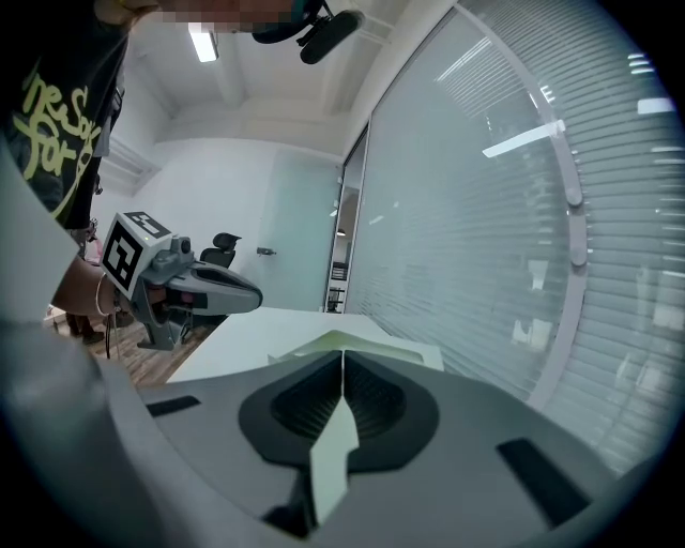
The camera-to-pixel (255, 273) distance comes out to one hundred sixty-seven centimetres.
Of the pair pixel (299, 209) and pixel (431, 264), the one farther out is pixel (299, 209).
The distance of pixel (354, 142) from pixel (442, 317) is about one hundred ninety-one centimetres.
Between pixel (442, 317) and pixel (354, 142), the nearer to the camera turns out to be pixel (442, 317).
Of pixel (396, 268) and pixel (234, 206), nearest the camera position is pixel (396, 268).
